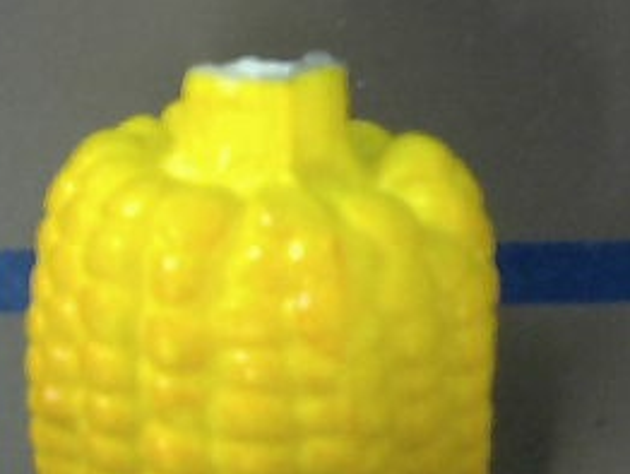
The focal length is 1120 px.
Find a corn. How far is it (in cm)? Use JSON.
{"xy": [263, 318], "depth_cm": 11.0}
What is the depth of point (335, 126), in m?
0.121
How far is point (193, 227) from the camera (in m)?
0.113
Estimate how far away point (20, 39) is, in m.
0.158
